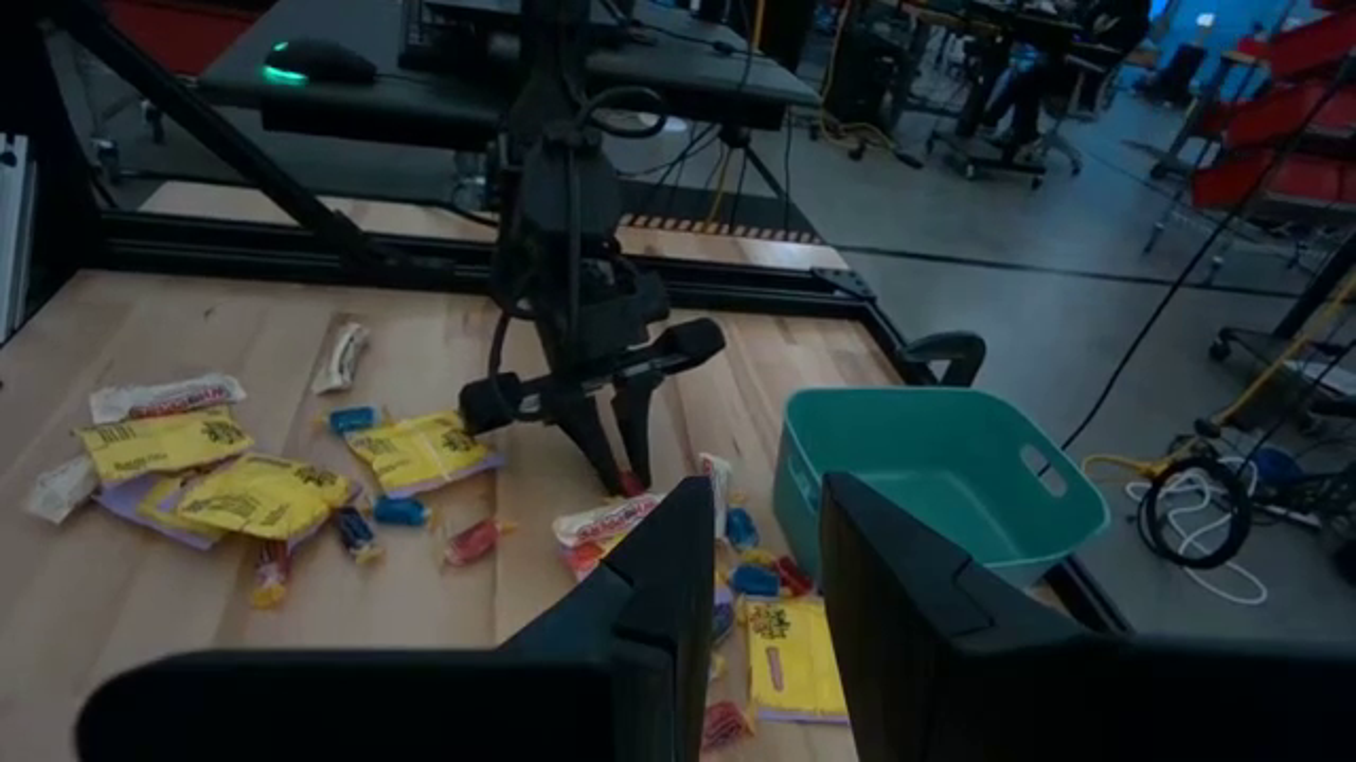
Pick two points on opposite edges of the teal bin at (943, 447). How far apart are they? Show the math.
Physical span ≈ 21.9 cm
Edge pixels: (776, 479), (1098, 492)
Span in pixels = √((1098 - 776)² + (492 - 479)²) = 322 px
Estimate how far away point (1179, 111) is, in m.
4.86
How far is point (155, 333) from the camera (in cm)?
51.6
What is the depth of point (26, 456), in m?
0.41
